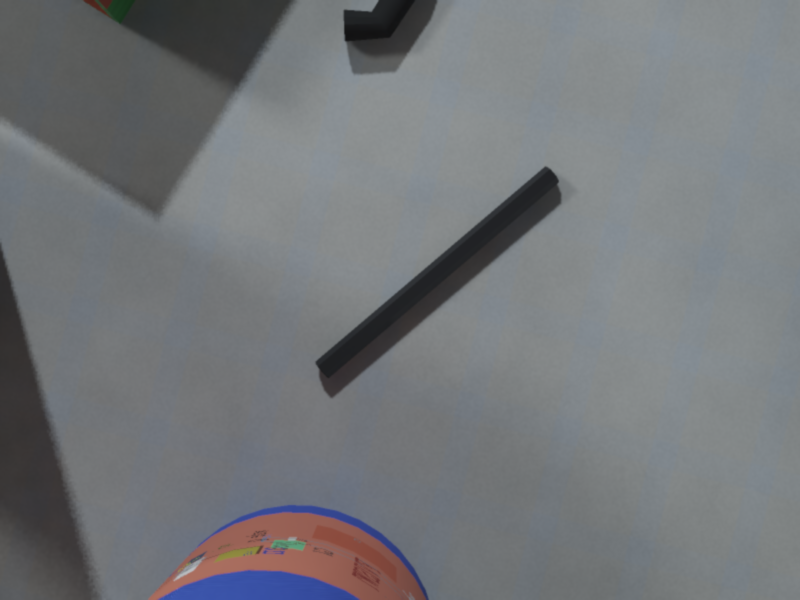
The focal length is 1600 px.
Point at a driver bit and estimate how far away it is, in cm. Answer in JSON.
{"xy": [437, 271], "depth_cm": 34.9}
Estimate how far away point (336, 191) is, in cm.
35.3
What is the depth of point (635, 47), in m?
0.354
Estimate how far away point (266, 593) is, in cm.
24.1
